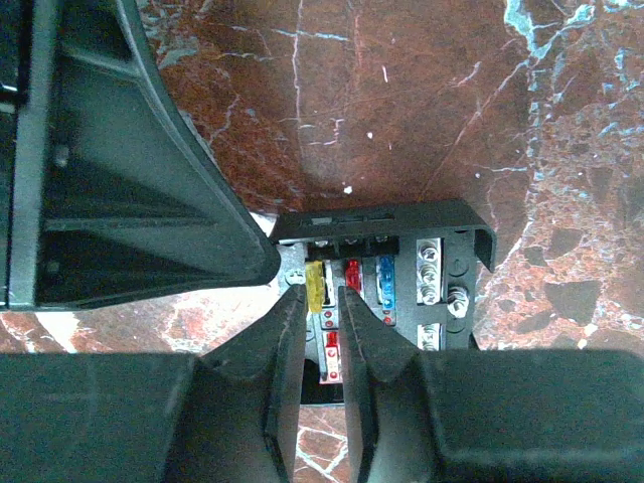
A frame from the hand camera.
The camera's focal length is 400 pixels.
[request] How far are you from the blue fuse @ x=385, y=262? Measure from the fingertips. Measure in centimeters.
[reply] 3.3 centimeters
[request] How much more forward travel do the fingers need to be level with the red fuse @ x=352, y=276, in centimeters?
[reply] 0.8 centimeters
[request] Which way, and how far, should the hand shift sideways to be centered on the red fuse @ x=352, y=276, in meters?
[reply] 0.017 meters right
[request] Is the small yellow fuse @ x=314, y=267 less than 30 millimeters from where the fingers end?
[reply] Yes
